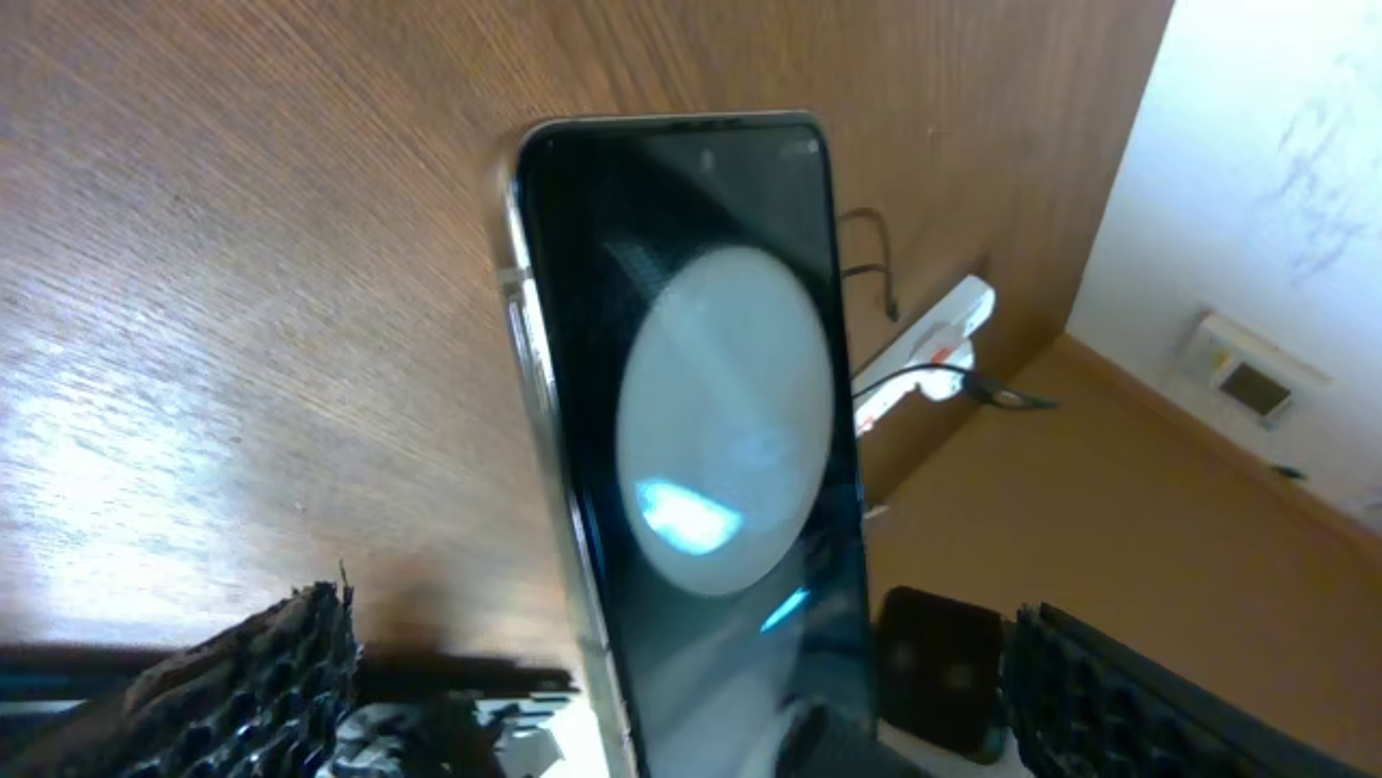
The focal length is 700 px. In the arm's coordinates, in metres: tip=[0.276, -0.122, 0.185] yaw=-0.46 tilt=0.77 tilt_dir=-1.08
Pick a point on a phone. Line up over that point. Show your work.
Phone: at (670, 258)
Where the gripper would land: (657, 601)
Offset right in the image ≈ 0.022 m
Offset up in the image ≈ 0.033 m
Image right, in the arm's axes = (cos(yaw), sin(yaw)) = (cos(-0.46), sin(-0.46)) = (0.896, -0.444)
Image up, in the arm's axes = (-sin(yaw), cos(yaw)) = (0.444, 0.896)
Move = offset right · image right + offset up · image up = 0.022 · (0.896, -0.444) + 0.033 · (0.444, 0.896) = (0.034, 0.020) m
Goal = tip + move = (0.276, -0.122) + (0.034, 0.020) = (0.310, -0.102) m
Length of the move = √(0.034² + 0.020²) = 0.039 m
Lined up before the move (within 0.02 m)? 0.039 ≥ 0.02, so no
